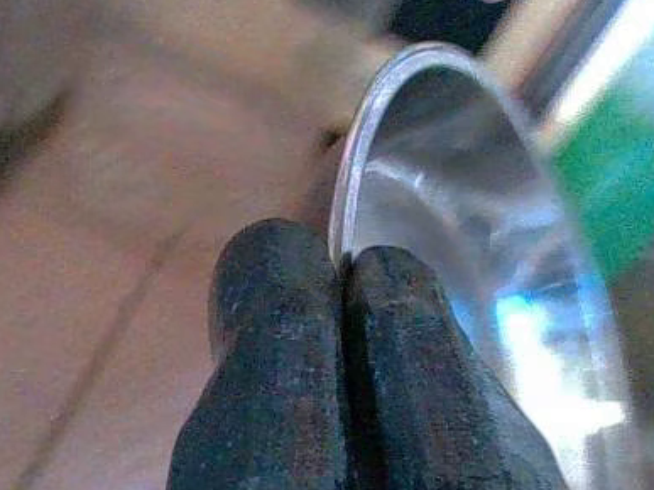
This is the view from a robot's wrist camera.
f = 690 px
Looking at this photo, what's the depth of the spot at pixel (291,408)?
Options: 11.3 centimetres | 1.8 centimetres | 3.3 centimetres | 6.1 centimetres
6.1 centimetres
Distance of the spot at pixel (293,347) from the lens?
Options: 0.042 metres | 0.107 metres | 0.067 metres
0.067 metres
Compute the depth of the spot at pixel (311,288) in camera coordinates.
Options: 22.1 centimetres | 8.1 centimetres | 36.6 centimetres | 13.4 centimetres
8.1 centimetres
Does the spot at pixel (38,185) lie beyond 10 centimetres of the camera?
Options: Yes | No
Yes
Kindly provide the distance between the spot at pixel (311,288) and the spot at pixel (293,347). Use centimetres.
1.4 centimetres
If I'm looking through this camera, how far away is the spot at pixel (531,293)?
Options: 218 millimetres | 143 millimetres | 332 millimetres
218 millimetres
